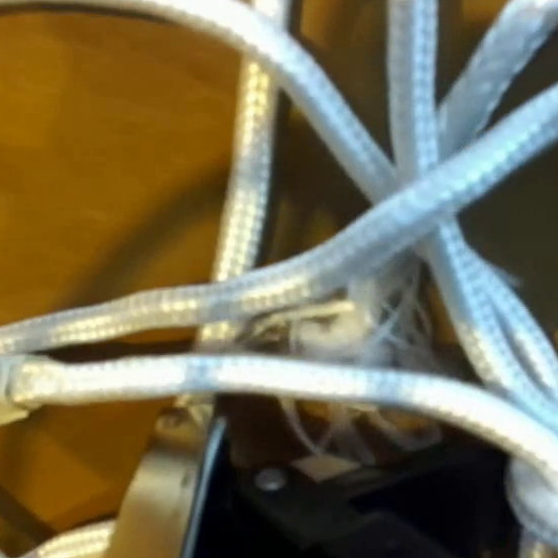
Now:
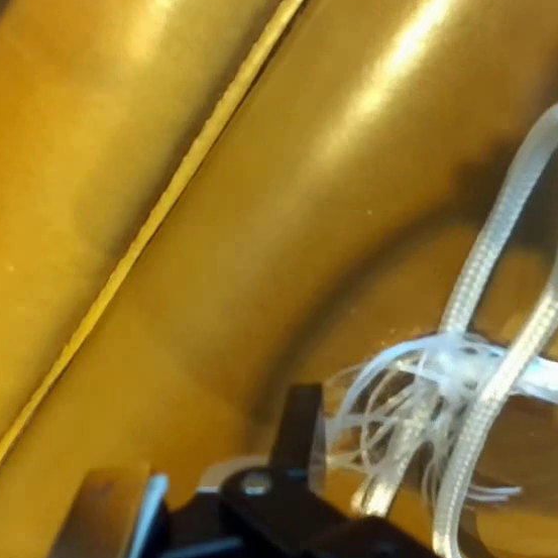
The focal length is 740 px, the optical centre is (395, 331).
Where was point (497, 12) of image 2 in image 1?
out of view
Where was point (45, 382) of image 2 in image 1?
out of view
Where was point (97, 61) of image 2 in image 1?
out of view
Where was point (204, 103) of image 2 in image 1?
out of view
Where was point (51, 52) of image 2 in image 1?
out of view
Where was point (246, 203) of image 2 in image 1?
out of view
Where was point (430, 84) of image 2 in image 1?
out of view
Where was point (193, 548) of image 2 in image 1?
on the gripper
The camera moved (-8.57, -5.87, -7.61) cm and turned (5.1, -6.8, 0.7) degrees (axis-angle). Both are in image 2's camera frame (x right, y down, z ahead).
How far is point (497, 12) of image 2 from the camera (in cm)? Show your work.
In image 1: out of view, so can't triangulate
Depth ~ 17.5 cm
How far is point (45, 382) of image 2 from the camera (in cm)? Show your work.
In image 1: out of view, so can't triangulate
Depth ~ 21.9 cm
